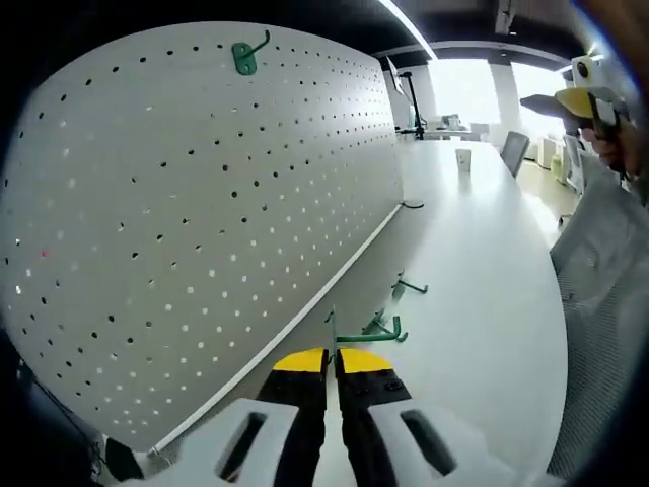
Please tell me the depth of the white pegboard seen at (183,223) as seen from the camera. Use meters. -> About 0.142 meters.
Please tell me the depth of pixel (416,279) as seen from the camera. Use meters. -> About 0.285 meters.
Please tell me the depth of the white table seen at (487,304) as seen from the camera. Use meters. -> About 0.208 meters.
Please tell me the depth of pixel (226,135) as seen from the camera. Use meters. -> About 0.154 meters.
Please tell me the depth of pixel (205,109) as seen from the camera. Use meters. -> About 0.130 meters.
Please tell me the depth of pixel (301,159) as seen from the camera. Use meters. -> About 0.231 meters.
